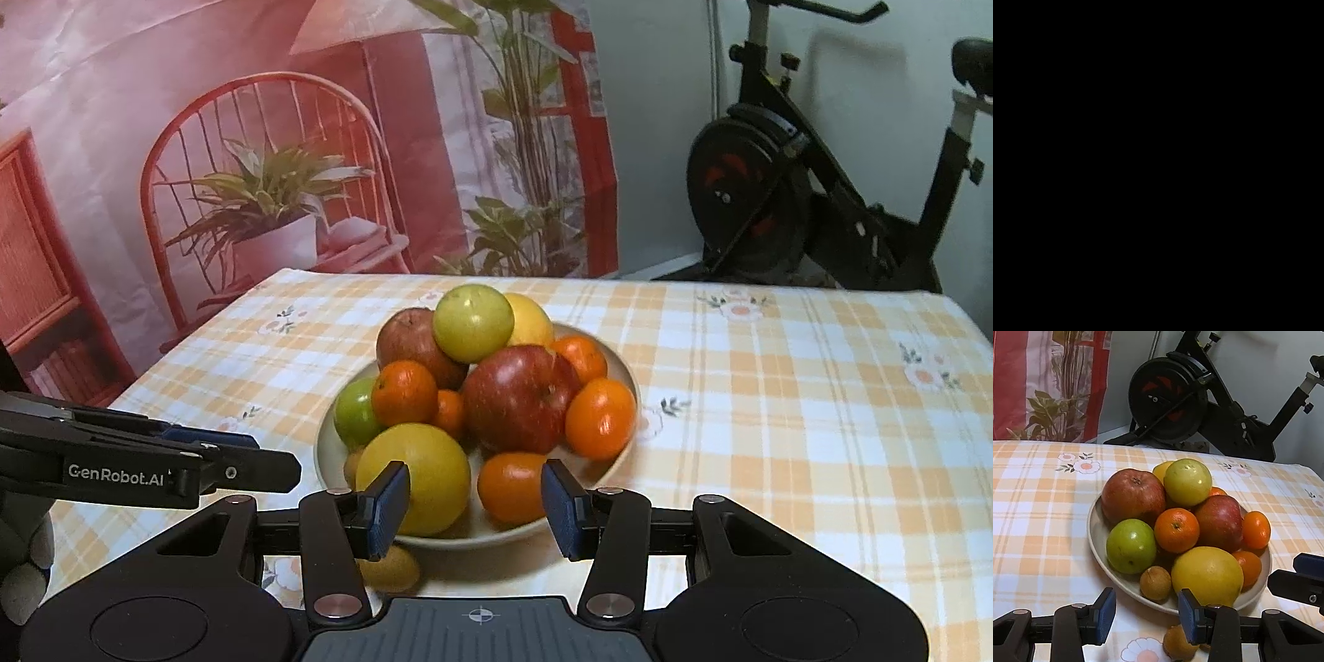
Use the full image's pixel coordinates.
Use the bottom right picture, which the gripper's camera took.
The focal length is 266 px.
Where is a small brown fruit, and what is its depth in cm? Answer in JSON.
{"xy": [1155, 583], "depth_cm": 21.2}
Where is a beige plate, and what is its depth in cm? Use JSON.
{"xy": [1095, 540], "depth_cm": 24.5}
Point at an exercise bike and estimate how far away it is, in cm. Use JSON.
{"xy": [1205, 397], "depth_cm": 113.3}
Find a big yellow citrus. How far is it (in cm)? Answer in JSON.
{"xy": [1207, 577], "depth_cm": 19.6}
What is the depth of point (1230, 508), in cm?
24.6
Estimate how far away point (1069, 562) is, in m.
0.243
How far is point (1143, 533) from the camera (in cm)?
22.4
